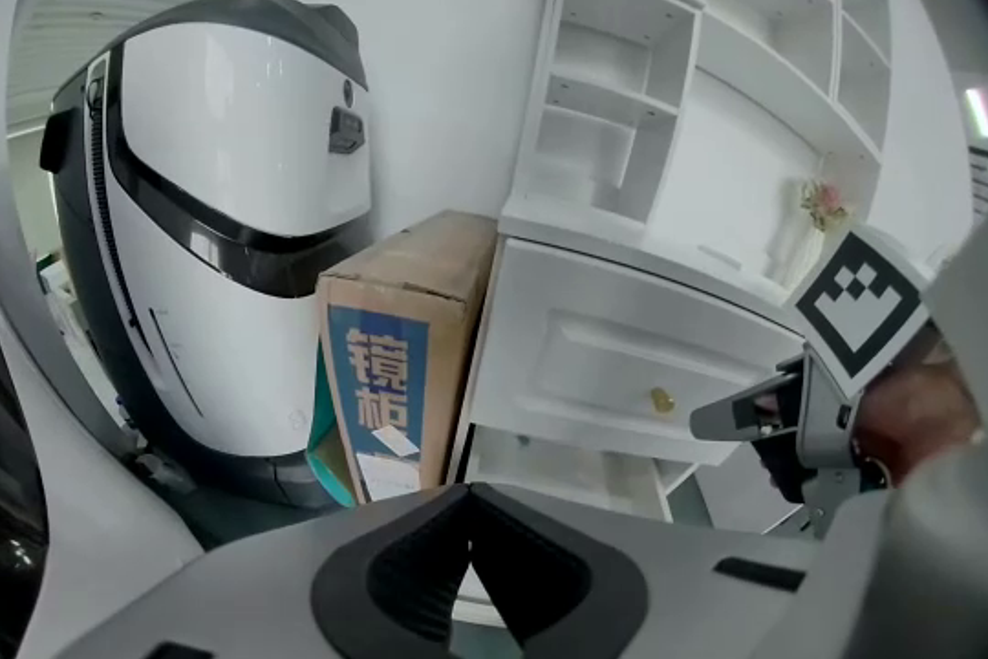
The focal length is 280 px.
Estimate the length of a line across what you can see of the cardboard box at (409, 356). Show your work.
Physical size ≈ 15.6 cm
Edges: (323, 337), (466, 369)
Apparent size = √((466 - 323)² + (369 - 337)²) = 147 px
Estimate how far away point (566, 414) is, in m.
0.302
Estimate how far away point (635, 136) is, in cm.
52.8
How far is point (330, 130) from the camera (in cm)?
35.3
